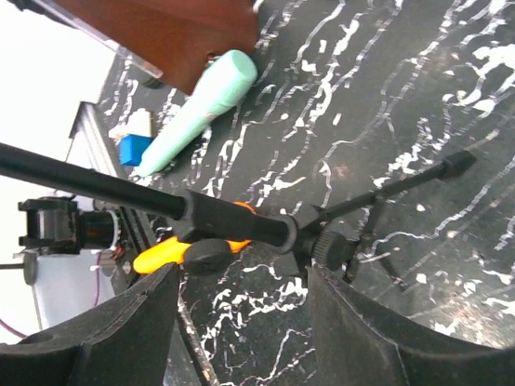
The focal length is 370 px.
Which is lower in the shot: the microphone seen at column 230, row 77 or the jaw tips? the jaw tips
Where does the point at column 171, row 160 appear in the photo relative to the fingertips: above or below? above
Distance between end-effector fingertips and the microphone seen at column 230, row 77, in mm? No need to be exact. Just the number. 257
